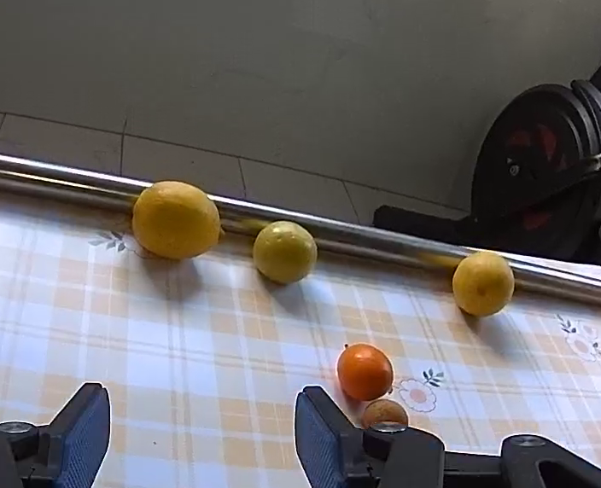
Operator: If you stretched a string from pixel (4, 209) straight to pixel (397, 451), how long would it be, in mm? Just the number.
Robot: 410
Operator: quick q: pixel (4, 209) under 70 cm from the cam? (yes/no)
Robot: yes
